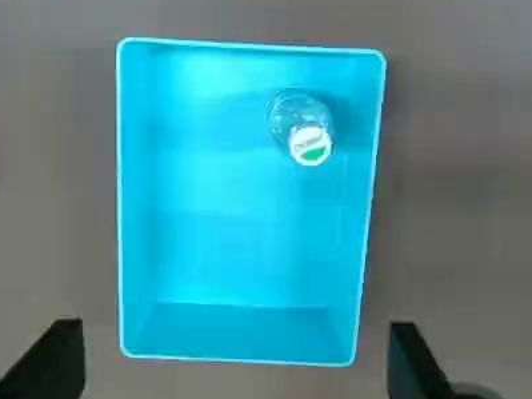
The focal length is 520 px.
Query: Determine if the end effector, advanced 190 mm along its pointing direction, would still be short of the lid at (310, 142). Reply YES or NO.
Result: YES.
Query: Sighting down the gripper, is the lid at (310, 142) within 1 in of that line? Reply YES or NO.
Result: NO.
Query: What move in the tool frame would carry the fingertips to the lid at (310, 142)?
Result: Right: 38 mm / up: 34 mm / forward: 254 mm.
